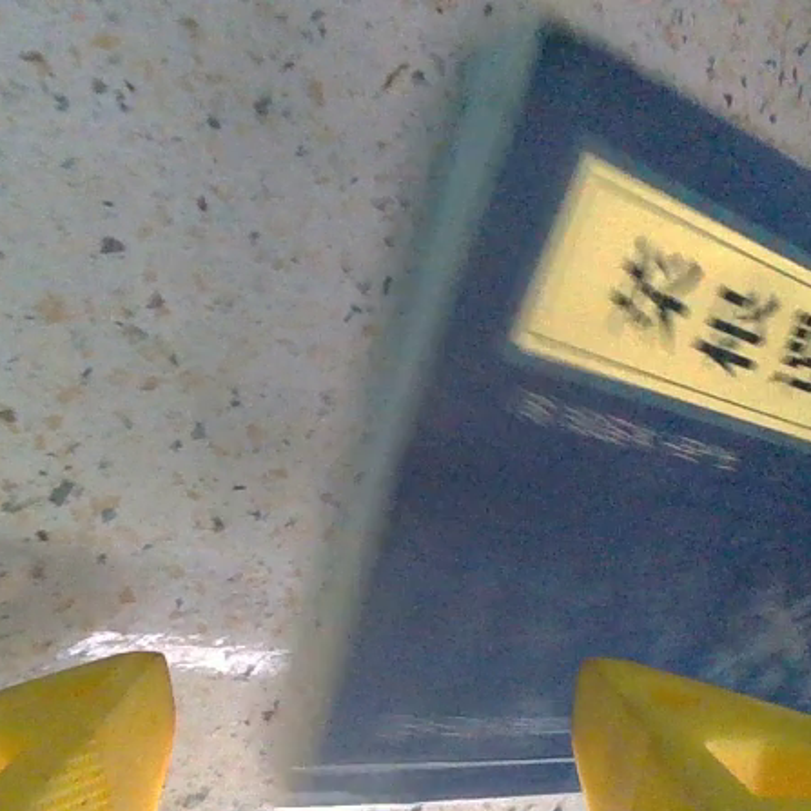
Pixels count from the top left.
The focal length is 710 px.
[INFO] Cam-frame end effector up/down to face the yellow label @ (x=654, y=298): Up
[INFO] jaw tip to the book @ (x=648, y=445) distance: 7.2cm
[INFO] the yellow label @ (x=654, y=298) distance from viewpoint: 12.1cm
